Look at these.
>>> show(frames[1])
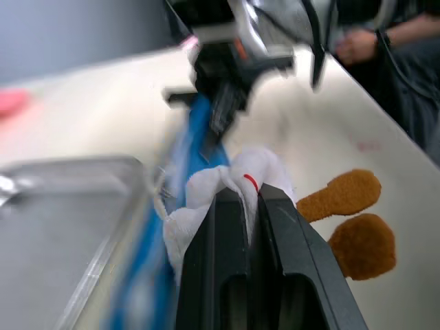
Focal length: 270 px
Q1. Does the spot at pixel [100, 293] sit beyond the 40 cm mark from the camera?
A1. nope

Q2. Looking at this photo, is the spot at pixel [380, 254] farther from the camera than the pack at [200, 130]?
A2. nope

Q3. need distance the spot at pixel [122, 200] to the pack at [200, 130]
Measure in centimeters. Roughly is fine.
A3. 13

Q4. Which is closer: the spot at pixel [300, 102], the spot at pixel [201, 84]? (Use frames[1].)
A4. spot at pixel [201, 84]

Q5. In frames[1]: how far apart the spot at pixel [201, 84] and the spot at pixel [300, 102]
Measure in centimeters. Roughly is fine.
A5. 17

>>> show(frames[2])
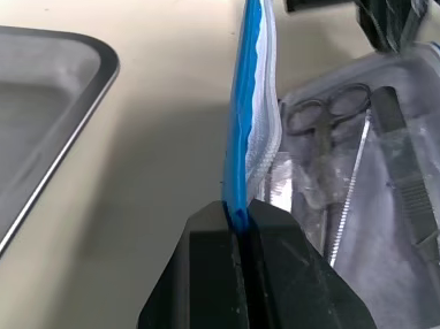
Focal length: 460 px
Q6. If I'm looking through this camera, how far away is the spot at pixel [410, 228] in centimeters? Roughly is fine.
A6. 15

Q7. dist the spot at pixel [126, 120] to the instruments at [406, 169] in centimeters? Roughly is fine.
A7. 14

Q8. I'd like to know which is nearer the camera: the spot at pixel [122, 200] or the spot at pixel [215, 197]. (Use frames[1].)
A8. spot at pixel [215, 197]

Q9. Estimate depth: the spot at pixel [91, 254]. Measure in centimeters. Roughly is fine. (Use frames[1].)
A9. 22

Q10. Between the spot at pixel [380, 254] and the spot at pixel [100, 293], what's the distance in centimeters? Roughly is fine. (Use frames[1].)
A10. 18

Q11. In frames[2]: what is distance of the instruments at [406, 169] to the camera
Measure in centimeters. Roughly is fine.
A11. 17

